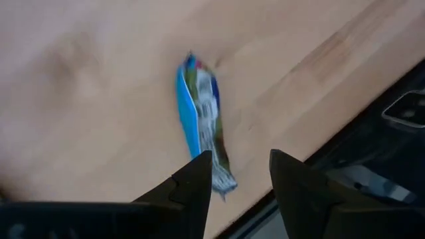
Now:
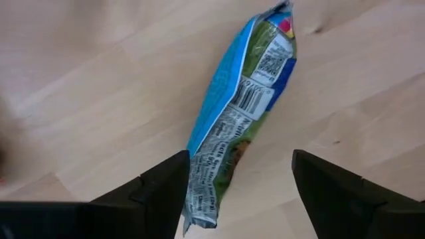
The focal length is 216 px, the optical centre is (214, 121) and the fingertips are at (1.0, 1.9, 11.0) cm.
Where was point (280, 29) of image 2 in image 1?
[197, 67]
